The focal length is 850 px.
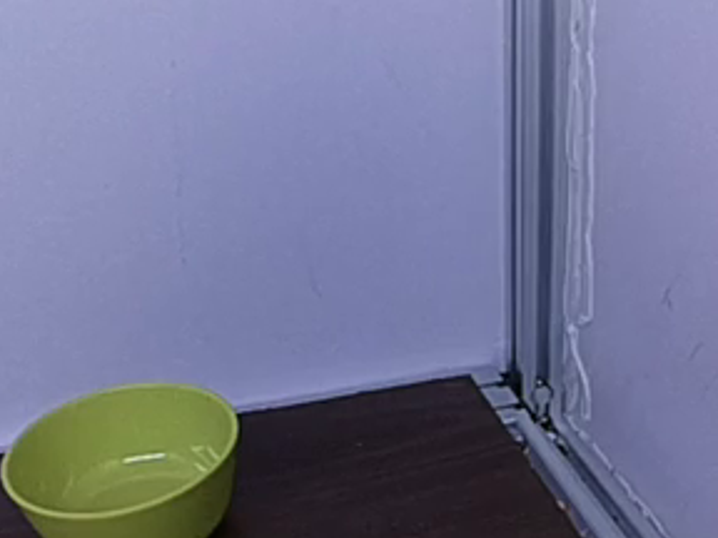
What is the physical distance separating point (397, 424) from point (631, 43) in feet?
0.79

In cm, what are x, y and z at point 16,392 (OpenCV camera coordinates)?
(-21.6, 7.1, 49.8)

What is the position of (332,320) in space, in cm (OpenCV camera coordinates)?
(-1.6, 3.1, 52.6)

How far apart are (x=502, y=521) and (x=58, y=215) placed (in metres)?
0.30

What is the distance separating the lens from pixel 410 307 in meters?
0.53

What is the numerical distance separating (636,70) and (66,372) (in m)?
0.37

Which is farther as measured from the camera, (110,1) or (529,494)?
(110,1)

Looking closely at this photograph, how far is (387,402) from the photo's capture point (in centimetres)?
49.5

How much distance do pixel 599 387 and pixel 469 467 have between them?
0.10 metres

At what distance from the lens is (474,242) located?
528 millimetres

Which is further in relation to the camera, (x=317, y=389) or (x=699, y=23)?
(x=317, y=389)

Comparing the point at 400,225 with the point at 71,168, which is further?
the point at 400,225

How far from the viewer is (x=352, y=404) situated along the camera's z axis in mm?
494

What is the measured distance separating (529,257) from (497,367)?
83 millimetres

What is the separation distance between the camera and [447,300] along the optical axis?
21.12 inches

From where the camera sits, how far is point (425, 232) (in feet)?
1.71

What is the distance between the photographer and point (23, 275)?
0.48m

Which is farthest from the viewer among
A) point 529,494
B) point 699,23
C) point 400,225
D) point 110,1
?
point 400,225

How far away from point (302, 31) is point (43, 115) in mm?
153

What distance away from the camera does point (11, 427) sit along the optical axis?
504 millimetres

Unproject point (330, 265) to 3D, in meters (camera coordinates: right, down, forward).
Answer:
(-0.017, -0.002, 0.514)

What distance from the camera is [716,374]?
1.160 feet

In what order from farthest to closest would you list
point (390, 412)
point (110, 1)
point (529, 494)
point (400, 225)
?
point (400, 225) > point (390, 412) > point (110, 1) > point (529, 494)
